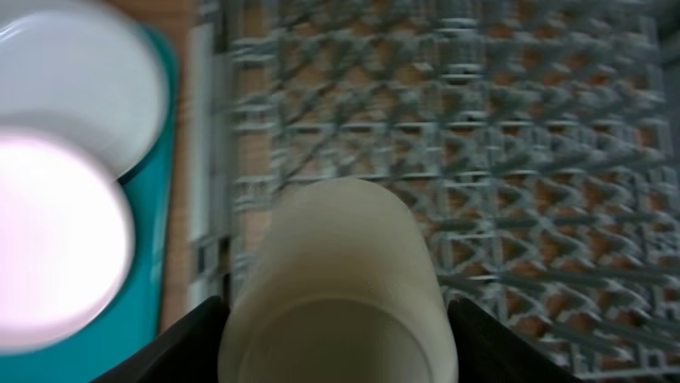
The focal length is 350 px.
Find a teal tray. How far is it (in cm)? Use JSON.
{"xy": [83, 355], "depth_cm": 31.4}
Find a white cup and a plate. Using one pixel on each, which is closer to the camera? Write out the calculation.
White cup: pixel (338, 319), depth ~ 7.6 cm
Plate: pixel (67, 234), depth ~ 31.9 cm
Compare the depths: 7.6 < 31.9
Closer to the camera: white cup
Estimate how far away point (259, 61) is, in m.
0.34
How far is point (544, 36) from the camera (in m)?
0.38
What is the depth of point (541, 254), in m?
0.35
